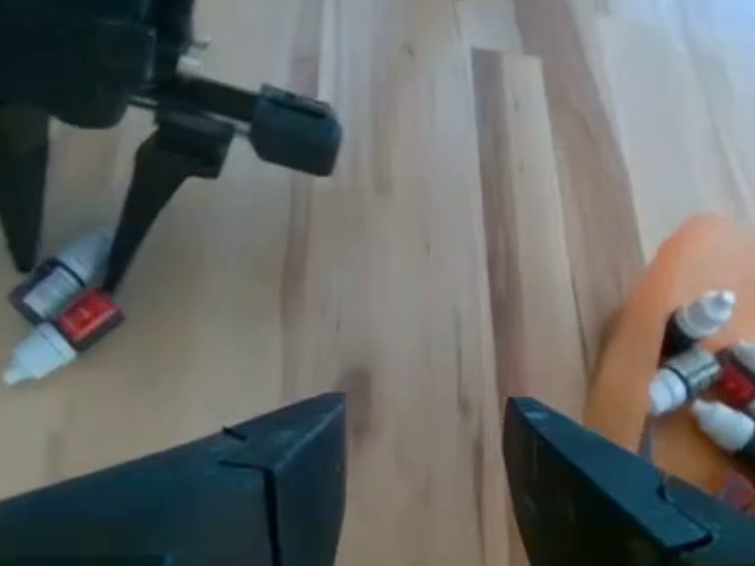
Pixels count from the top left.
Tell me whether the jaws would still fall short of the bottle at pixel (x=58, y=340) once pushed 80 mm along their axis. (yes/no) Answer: yes
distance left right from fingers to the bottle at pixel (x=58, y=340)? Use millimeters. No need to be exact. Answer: left: 132
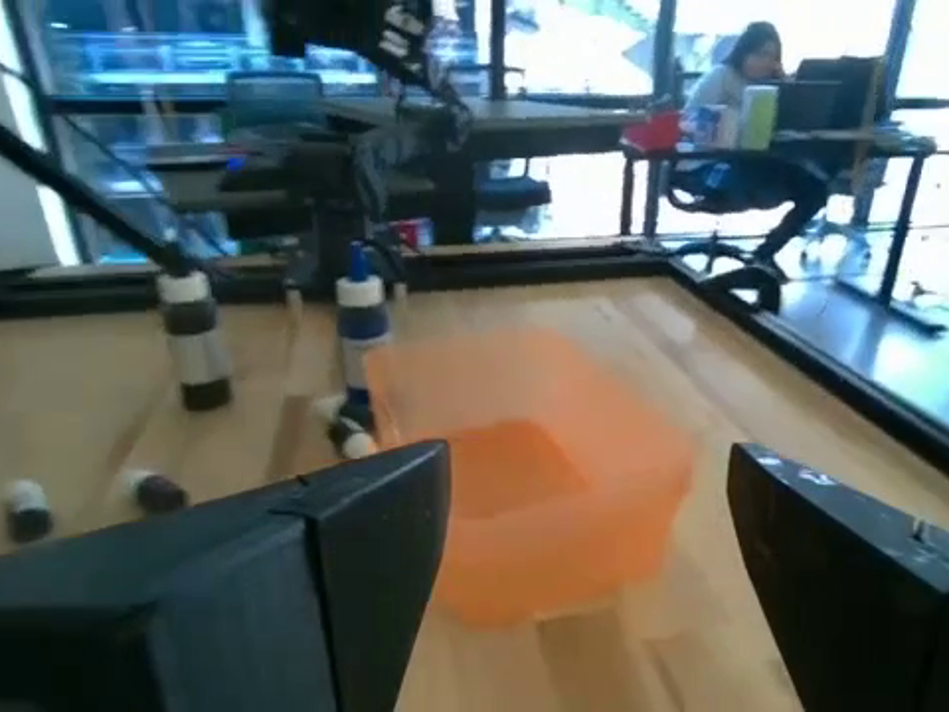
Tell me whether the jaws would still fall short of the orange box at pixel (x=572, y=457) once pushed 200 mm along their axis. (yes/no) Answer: yes
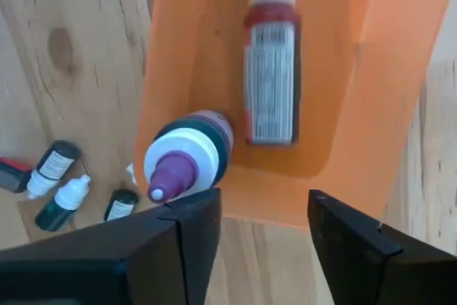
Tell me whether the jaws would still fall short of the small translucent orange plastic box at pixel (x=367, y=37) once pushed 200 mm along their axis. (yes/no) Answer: no
